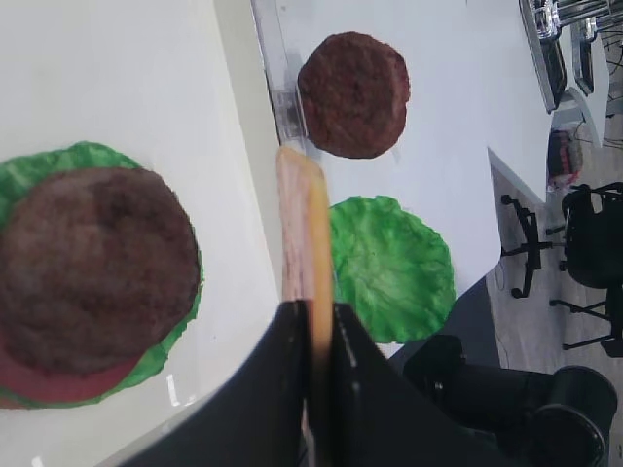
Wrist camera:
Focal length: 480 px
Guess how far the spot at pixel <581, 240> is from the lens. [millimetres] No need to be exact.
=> 2666
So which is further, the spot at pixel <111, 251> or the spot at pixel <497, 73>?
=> spot at pixel <497, 73>
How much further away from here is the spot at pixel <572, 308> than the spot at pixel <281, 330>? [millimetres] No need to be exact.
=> 3442
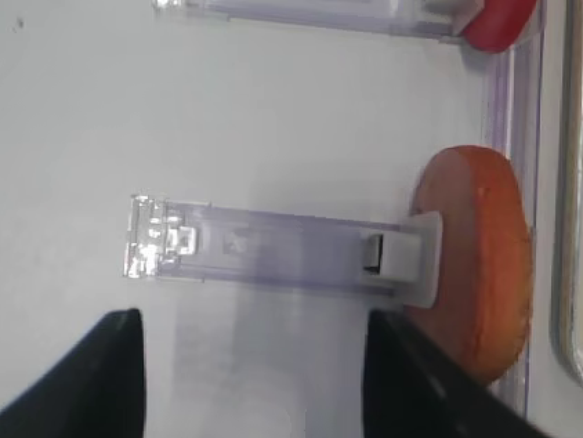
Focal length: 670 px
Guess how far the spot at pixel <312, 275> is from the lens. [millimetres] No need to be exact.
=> 318
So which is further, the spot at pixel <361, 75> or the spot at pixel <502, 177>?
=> spot at pixel <361, 75>
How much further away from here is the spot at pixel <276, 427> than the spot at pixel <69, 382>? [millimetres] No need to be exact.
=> 223
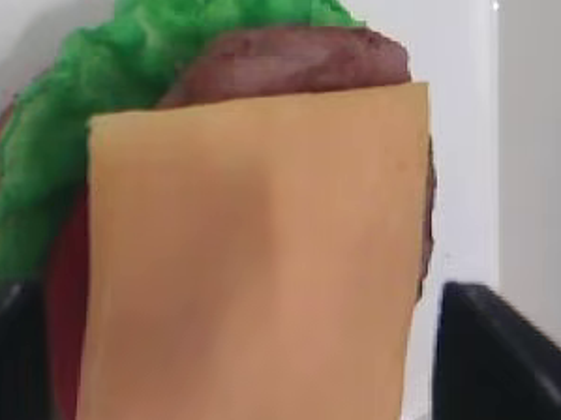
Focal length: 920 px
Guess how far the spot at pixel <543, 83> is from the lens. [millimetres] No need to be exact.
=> 297
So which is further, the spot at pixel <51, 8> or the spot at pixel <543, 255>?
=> spot at pixel <543, 255>
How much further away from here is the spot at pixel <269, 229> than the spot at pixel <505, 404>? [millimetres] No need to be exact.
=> 75
